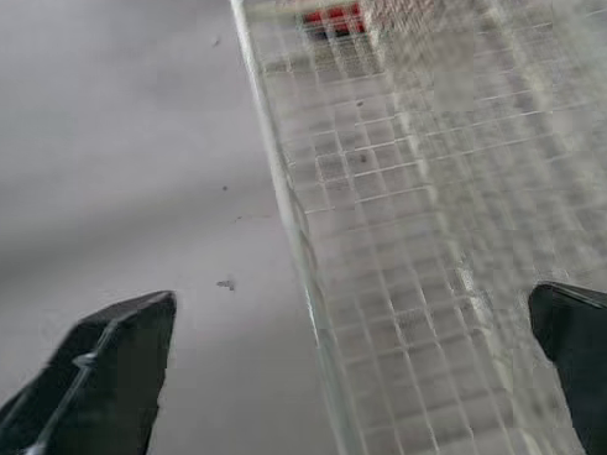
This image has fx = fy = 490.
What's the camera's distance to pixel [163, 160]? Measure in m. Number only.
0.251
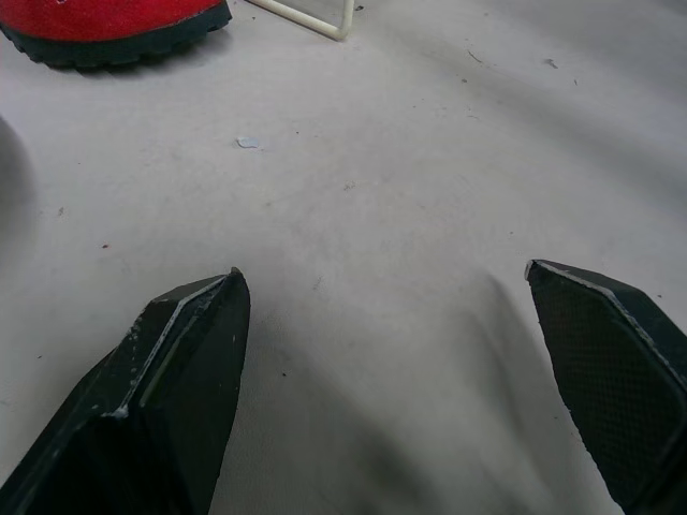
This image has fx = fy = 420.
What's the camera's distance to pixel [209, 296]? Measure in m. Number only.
0.076
